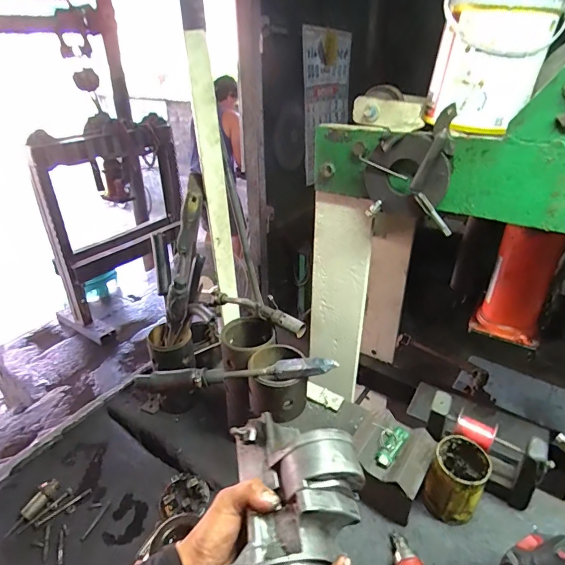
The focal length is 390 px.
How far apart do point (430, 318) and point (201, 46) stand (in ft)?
7.223

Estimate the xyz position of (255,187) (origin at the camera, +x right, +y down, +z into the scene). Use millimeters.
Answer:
(-153, -543, 2235)

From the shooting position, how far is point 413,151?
632mm

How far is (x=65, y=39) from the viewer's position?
2.168 metres

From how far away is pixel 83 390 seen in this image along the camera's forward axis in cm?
245.8

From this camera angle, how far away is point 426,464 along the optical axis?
24.26 inches

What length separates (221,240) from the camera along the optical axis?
0.747m

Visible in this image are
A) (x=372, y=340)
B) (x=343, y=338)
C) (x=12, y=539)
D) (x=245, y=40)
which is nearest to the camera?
(x=12, y=539)

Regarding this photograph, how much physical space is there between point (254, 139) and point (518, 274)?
1.624 metres

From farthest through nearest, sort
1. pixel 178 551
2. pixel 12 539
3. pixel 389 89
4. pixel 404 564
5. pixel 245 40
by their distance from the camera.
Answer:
pixel 245 40, pixel 389 89, pixel 12 539, pixel 404 564, pixel 178 551

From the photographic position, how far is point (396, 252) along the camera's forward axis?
3.545ft

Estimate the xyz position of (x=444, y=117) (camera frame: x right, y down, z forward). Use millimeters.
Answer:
(238, -243, 578)

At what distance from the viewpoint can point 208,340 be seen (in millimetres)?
851

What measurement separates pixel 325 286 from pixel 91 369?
216.1 cm

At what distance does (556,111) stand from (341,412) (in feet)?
1.991

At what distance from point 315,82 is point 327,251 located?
1.705 m

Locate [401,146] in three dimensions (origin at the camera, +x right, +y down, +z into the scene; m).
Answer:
(0.191, -0.219, 0.631)

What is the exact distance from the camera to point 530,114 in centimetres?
53.2

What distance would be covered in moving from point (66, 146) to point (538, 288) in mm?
2503

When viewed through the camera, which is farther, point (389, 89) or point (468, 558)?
point (389, 89)

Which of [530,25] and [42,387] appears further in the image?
[42,387]

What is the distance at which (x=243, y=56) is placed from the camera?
1.997 m

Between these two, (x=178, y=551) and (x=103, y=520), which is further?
(x=103, y=520)
